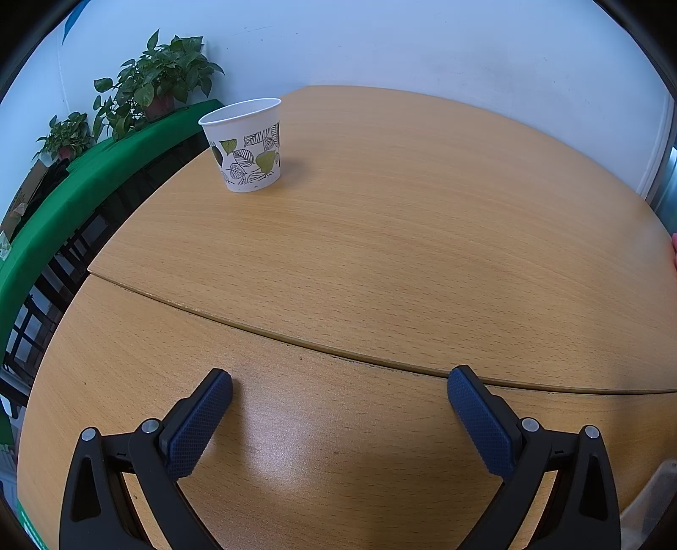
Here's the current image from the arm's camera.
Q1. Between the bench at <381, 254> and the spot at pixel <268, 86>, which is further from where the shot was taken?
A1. The spot at pixel <268, 86>.

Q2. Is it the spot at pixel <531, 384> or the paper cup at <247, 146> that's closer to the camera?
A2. The spot at pixel <531, 384>.

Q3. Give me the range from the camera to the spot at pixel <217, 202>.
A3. 19.5 centimetres.

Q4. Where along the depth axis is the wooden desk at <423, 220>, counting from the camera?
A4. 17.5 centimetres.

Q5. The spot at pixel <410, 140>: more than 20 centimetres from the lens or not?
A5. Yes.

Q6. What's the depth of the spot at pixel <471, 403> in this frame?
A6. 8.3 centimetres.

